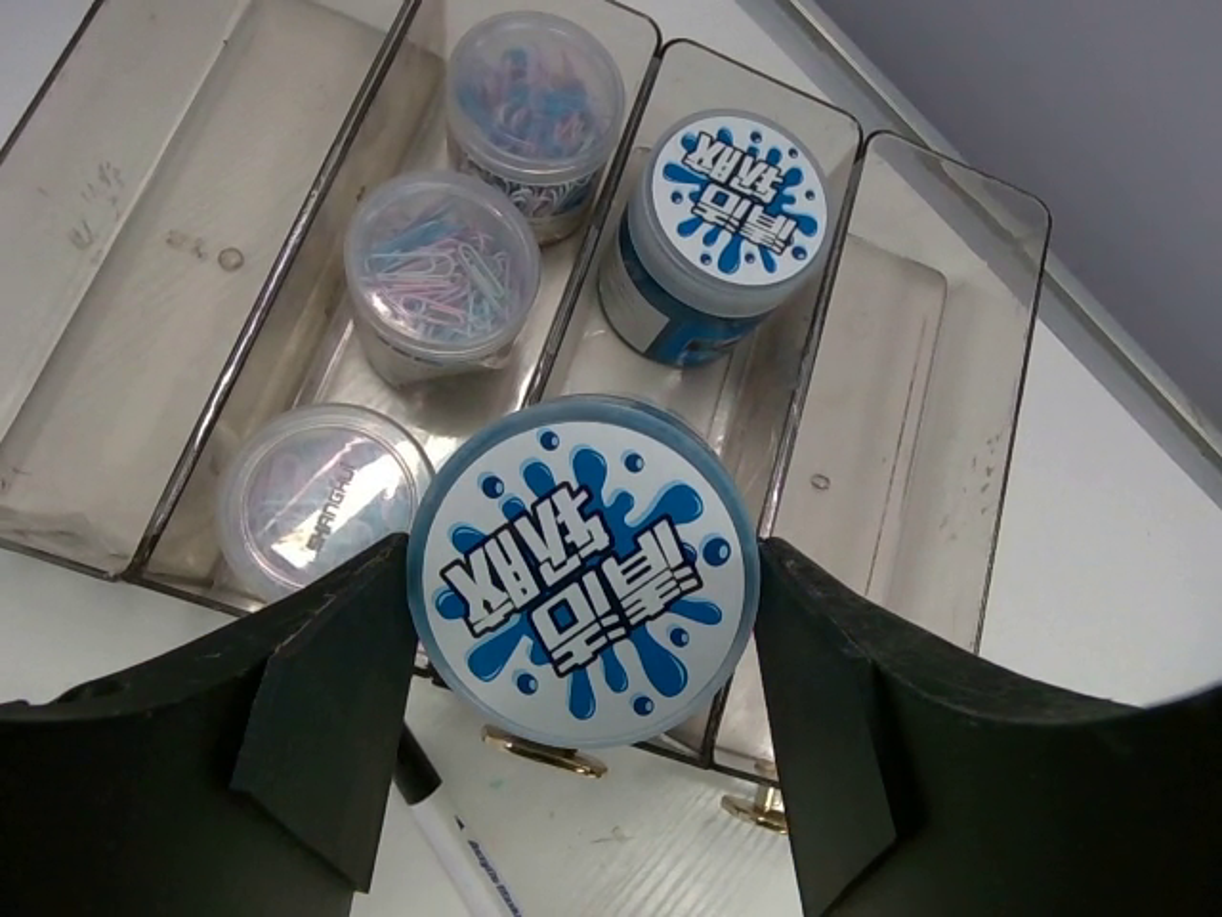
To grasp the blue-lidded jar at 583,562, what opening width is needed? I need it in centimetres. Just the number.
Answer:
5.8
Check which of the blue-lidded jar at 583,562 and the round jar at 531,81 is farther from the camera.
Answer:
round jar
